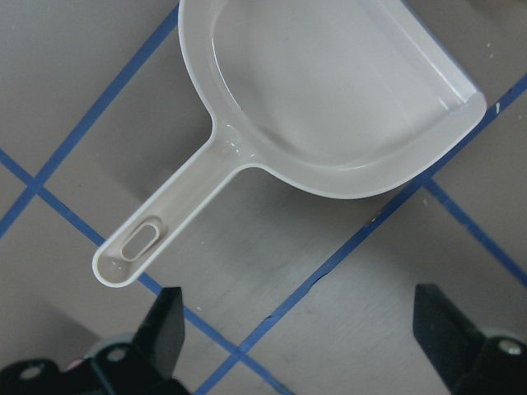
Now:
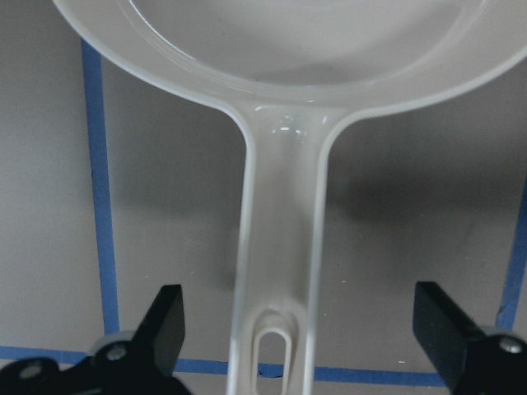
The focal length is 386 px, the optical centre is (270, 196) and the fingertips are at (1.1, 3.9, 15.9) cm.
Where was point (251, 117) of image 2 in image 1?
[221, 127]
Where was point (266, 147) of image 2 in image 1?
[217, 146]
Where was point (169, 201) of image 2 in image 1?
[144, 129]
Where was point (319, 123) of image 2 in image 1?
[248, 155]
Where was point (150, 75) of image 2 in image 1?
[191, 72]
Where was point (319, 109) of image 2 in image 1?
[254, 148]
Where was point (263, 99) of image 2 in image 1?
[236, 125]
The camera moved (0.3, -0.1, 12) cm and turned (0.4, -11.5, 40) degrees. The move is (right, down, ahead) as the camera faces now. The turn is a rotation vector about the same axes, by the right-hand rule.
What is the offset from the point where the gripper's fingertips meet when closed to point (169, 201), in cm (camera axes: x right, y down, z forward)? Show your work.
Match in image 1: (144, 129)
Lens distortion: small
Without the rotation = (144, 129) rotated by (-0.4, 11.5, -40) degrees = (208, 201)
Shift in x = 208 − 169 = 39 px
Pixels from centre = 208 − 270 = -62 px
Depth = (focal length × move right − pixels from centre × move ahead) ÷ shift = (386 × 0.3 − (-62) × 12) ÷ 39 = (115.8 − (-744)) ÷ 39 = 859.8 ÷ 39 = 22.0 cm
Right of the camera = (x − centre x) × depth ÷ focal length = (169 − 270) × 22.0 ÷ 386 = -5.8 cm
Down from the camera = (y − centre y) × depth ÷ focal length = (201 − 196) × 22.0 ÷ 386 = 0.3 cm
From the fingertips = (right, down, depth) − fingertips = (-5.8, 0.3, 22.0) − (1.1, 3.9, 15.9) = (-6.9, -3.6, 6.1) cm
Between the fingers? no
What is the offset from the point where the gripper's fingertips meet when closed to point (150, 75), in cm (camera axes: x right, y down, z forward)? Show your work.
Match in image 1: (191, 72)
Lens distortion: small
Without the rotation = (191, 72) rotated by (-0.4, 11.5, -40) degrees = (206, 131)
Shift in x = 206 − 150 = 56 px
Pixels from centre = 206 − 270 = -64 px
Depth = (focal length × move right − pixels from centre × move ahead) ÷ shift = (386 × 0.3 − (-64) × 12) ÷ 56 = (115.8 − (-768)) ÷ 56 = 883.8 ÷ 56 = 15.8 cm
Right of the camera = (x − centre x) × depth ÷ focal length = (150 − 270) × 15.8 ÷ 386 = -4.9 cm
Down from the camera = (y − centre y) × depth ÷ focal length = (75 − 196) × 15.8 ÷ 386 = -5.0 cm
From the fingertips = (right, down, depth) − fingertips = (-4.9, -5.0, 15.8) − (1.1, 3.9, 15.9) = (-6.0, -8.9, -0.1) cm
Between the fingers? no
